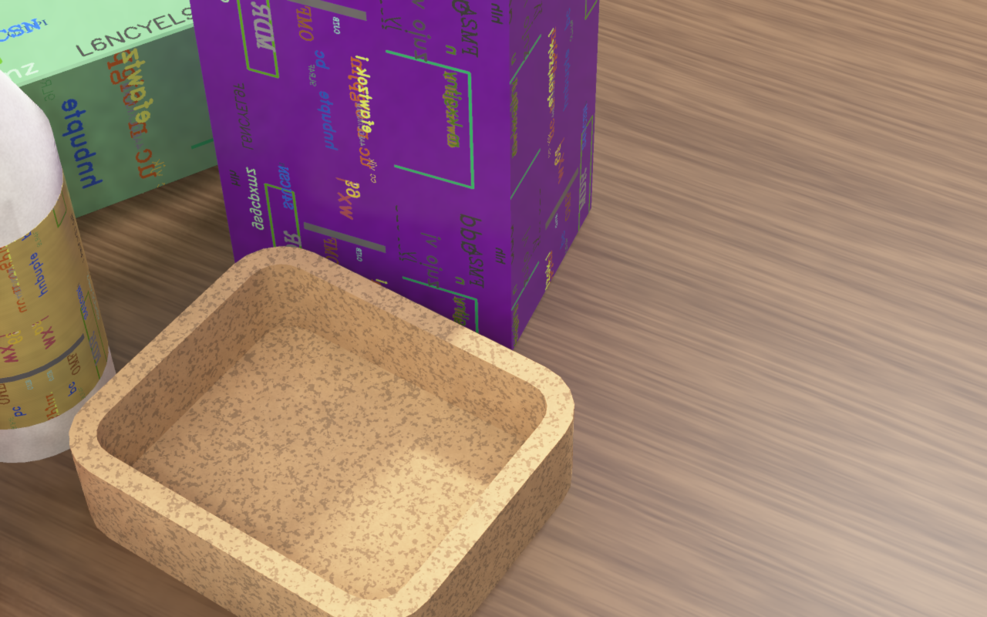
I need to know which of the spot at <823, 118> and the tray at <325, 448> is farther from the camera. the spot at <823, 118>
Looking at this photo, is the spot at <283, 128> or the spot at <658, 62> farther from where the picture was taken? the spot at <658, 62>
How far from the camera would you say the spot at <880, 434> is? approx. 49.8 centimeters
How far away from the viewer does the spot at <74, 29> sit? approx. 53.4 centimeters
